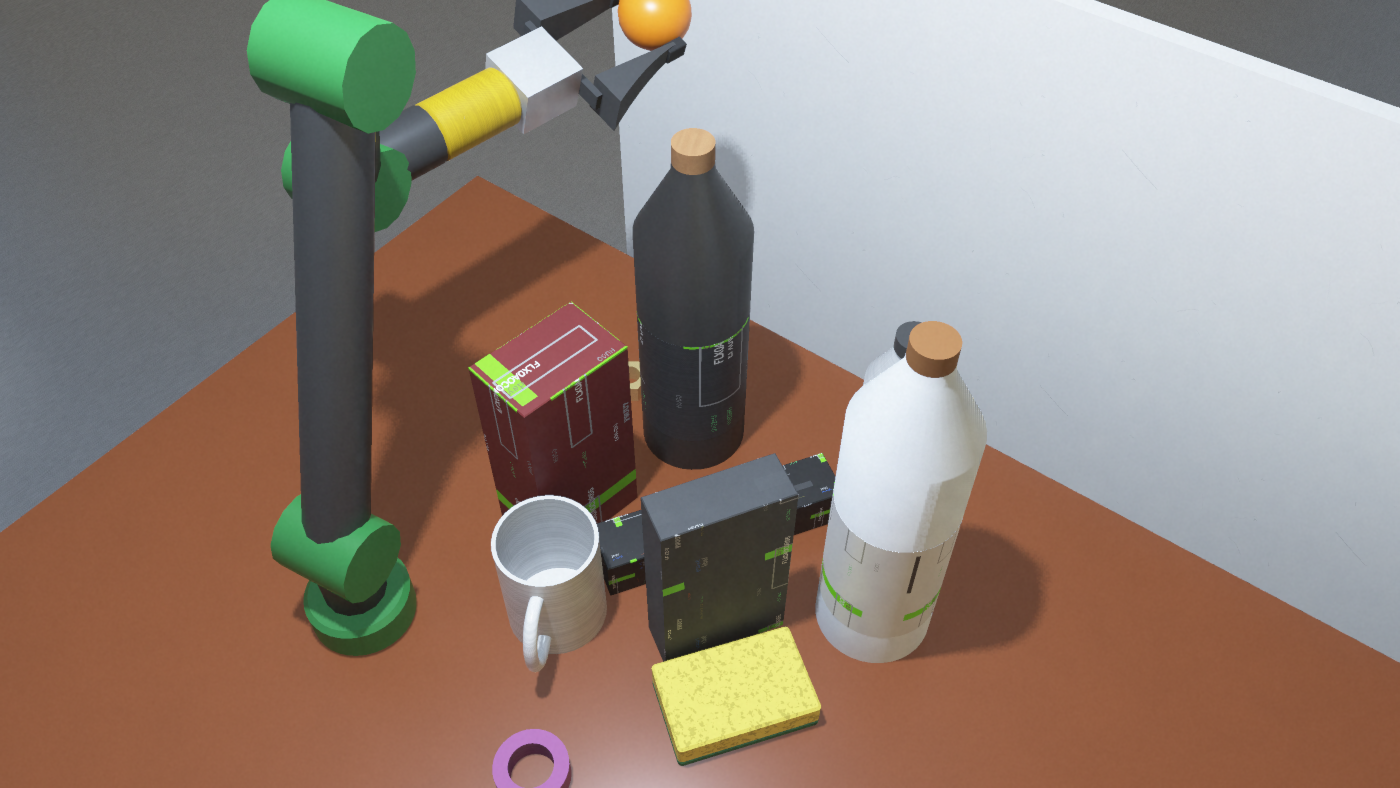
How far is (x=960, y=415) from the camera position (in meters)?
0.686

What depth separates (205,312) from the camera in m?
1.998

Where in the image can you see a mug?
(550, 555)

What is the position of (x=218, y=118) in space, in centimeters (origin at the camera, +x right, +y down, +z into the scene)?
(-97.3, -55.7, 234.5)

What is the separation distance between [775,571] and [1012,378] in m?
0.574

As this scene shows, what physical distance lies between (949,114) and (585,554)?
560 mm

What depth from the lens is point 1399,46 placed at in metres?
2.521

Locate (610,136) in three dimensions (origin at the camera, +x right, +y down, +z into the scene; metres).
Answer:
(-0.178, -0.513, 2.312)

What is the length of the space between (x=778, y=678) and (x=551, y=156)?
1.623 meters

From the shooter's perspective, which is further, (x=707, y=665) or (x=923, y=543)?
(x=707, y=665)

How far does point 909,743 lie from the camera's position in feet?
2.731

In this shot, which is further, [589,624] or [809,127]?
[809,127]

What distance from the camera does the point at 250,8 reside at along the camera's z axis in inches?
102.44

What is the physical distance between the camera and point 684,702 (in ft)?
2.698

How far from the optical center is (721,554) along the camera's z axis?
777 millimetres

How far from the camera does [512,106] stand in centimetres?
86.9

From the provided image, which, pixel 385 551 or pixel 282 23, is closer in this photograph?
pixel 282 23

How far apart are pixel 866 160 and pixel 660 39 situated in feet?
1.157
